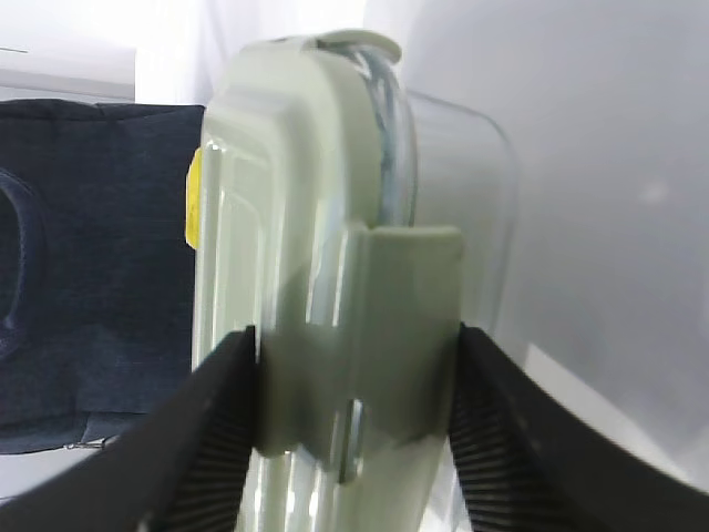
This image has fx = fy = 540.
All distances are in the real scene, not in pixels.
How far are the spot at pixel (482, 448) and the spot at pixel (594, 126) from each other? Approximately 7.0 centimetres
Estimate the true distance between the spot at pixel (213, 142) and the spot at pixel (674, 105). Approximately 10.8 centimetres
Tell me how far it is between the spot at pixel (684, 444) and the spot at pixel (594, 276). Approximately 3.5 centimetres
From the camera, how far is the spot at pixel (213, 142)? Approximately 14.7 centimetres
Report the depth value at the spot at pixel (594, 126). Approximately 11.6 centimetres
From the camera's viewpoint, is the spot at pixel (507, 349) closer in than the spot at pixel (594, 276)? Nope
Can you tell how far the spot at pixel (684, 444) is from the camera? Approximately 10.0 centimetres
